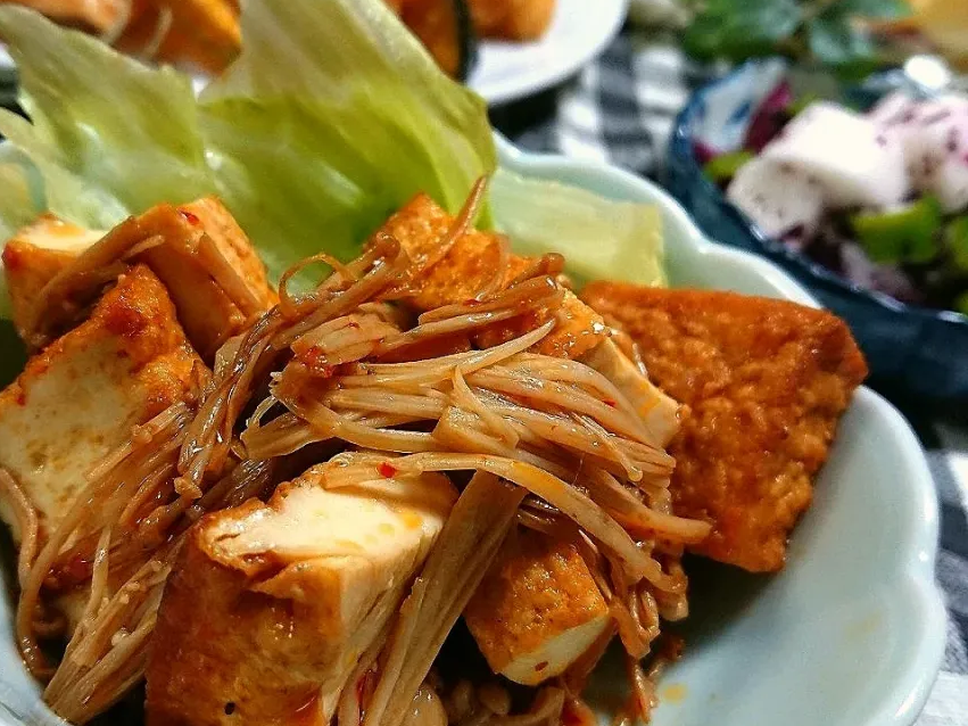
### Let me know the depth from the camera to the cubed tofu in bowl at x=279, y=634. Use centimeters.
approximately 16.2 cm

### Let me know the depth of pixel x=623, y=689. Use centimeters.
approximately 19.3 cm

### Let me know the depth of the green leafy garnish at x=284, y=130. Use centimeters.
approximately 22.9 cm

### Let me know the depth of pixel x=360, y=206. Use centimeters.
approximately 23.2 cm

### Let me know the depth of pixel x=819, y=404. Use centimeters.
approximately 19.9 cm

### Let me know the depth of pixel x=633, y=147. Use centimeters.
approximately 33.9 cm

